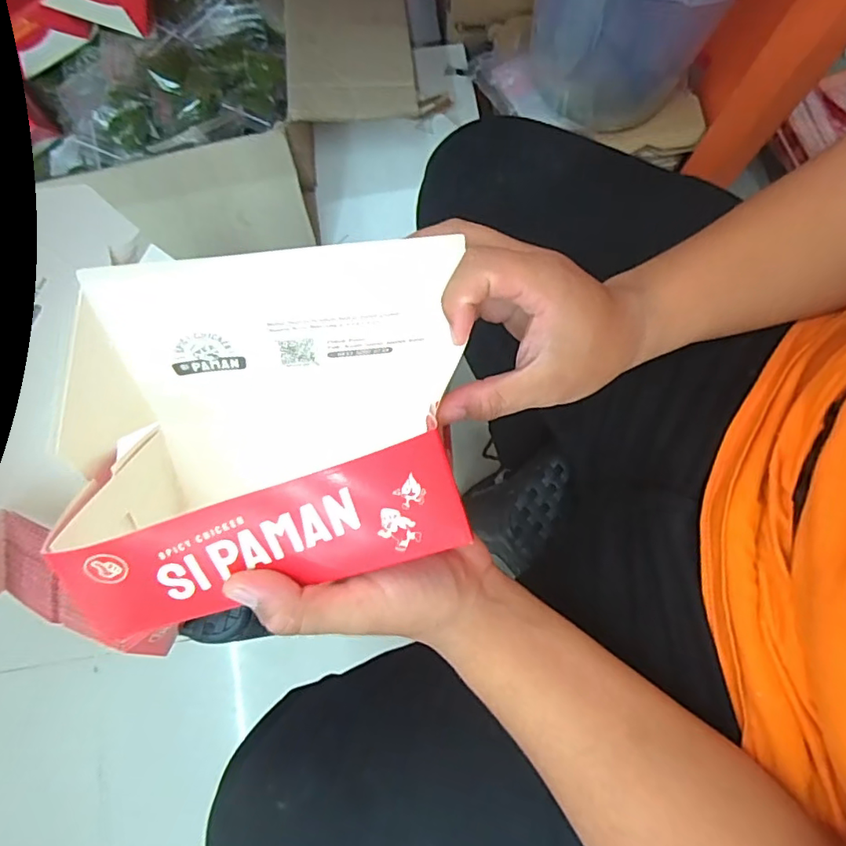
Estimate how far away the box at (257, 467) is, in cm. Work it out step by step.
Opposite edges: (51, 537), (471, 537)
Real size ≈ 22.5 cm
Apparent size = 471 − 51 = 420 px
Focal length ≈ 550 px
Distance from the camera = focal length × real size / apparent size = 550 × 22.5 / 420 = 29.5 cm
